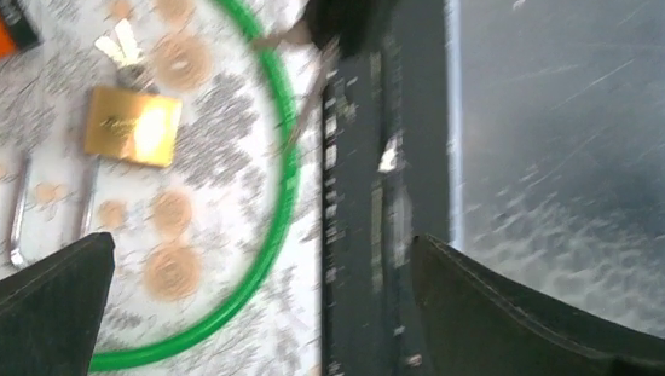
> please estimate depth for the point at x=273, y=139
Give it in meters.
0.388
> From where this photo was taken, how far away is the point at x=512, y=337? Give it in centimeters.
9.4
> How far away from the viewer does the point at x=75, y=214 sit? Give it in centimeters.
31.8
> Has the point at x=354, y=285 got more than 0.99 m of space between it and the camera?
Nope.
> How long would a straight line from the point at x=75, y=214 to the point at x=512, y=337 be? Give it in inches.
11.8
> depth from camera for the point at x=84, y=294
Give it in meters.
0.121
